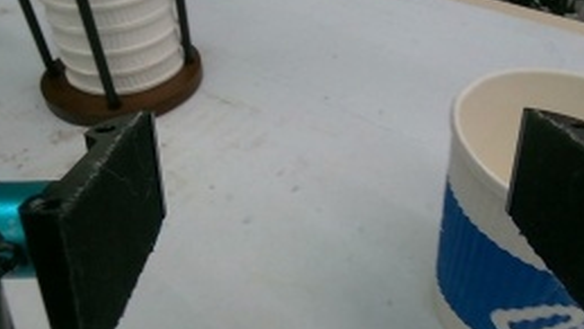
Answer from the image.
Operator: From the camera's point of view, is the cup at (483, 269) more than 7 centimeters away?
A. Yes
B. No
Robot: A
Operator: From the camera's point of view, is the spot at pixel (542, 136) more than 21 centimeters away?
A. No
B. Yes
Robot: A
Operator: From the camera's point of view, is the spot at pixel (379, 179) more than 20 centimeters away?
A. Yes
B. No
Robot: A
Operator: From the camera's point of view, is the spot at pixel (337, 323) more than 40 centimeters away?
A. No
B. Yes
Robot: A
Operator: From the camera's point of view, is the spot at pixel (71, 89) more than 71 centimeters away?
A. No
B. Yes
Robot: A
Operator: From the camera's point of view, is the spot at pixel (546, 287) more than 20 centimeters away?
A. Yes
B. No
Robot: B
